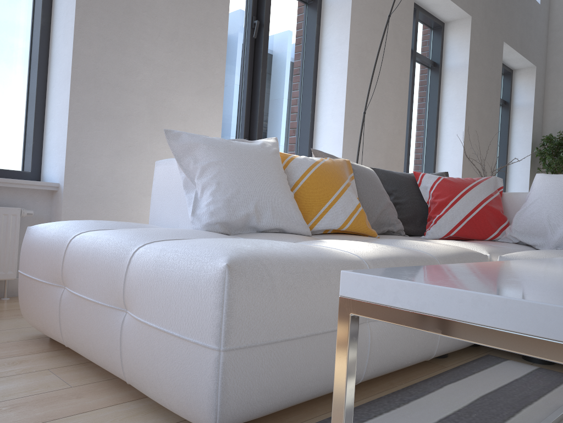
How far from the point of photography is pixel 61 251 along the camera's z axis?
1577 millimetres

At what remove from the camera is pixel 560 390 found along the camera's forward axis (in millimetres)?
1540

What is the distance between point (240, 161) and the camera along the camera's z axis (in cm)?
190

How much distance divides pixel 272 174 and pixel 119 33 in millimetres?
1429

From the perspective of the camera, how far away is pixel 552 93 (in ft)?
25.2

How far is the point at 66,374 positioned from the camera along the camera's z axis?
1.44 meters

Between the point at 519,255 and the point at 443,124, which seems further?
the point at 443,124

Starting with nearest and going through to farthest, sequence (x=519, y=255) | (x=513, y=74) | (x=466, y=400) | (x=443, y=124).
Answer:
(x=466, y=400) → (x=519, y=255) → (x=443, y=124) → (x=513, y=74)

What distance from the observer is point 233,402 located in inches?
39.5

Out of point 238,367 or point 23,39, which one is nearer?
point 238,367

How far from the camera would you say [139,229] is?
1530mm

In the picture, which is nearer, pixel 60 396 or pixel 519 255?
pixel 60 396

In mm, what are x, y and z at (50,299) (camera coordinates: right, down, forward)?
(-756, 289, 1599)

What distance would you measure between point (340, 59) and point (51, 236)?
320cm

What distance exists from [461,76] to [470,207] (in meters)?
3.79

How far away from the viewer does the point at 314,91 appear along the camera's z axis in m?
4.39

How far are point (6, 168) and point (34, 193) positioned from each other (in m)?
0.34

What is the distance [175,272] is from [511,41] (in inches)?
276

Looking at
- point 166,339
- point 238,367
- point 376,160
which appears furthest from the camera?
point 376,160

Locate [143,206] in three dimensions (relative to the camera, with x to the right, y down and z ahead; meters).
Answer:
(-0.81, -0.03, 2.87)

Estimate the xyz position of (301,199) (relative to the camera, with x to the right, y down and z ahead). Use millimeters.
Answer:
(87, -54, 2111)

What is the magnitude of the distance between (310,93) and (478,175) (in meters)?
2.87

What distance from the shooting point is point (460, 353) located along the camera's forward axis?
1964mm
